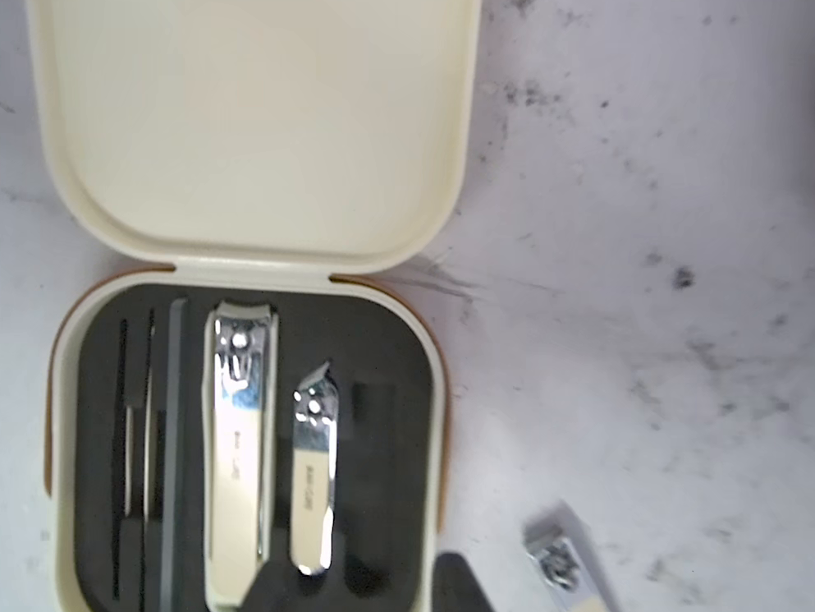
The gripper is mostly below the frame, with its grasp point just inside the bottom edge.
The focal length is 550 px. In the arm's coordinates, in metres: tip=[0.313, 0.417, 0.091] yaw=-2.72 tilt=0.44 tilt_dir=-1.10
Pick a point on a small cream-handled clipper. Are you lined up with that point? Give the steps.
Small cream-handled clipper: pixel (316, 398)
Spot straight below the gripper: (367, 463)
Error right in the image ≈ -0.014 m
Error up in the image ≈ 0.017 m
Image right, in the arm's axes = (cos(yaw), sin(yaw)) = (cos(-2.72), sin(-2.72)) = (-0.912, -0.409)
Image up, in the arm's axes = (-sin(yaw), cos(yaw)) = (0.409, -0.912)
Move = error right × image right + error up × image up = -0.014 × (-0.912, -0.409) + 0.017 × (0.409, -0.912) = (0.020, -0.010) m
Target = tip + move = (0.313, 0.417) + (0.020, -0.010) = (0.333, 0.407) m
Length of the move = √(0.020² + (-0.010)²) = 0.022 m
Lined up (within 0.02 m)? 0.022 ≥ 0.02, so no
